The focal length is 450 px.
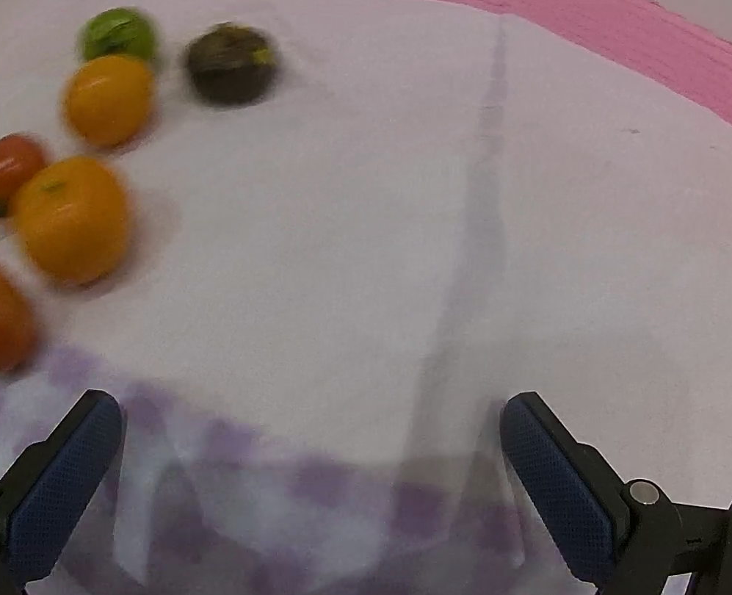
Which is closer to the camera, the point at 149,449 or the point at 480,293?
the point at 149,449

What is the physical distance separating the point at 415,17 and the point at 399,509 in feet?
0.752

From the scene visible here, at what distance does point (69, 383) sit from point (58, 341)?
15 mm

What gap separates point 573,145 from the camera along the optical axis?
17.3 centimetres

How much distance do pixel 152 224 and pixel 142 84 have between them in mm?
56

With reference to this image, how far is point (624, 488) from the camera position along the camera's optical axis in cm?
7.1

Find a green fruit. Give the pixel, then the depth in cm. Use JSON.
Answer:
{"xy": [117, 34], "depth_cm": 14.6}

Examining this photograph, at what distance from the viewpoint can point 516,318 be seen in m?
0.133

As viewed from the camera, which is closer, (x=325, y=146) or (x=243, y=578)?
(x=243, y=578)

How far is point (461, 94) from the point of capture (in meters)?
0.180

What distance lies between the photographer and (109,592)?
85mm

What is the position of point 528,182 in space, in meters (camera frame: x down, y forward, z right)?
(-0.042, 0.159, 0.062)

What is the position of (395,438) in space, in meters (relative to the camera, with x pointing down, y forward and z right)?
(0.037, 0.114, 0.008)

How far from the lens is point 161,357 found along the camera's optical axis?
0.117 m

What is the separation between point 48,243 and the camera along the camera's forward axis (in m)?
0.101

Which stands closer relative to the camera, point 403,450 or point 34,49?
point 403,450

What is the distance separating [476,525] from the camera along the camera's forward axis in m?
0.105

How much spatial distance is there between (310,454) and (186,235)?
0.078 m
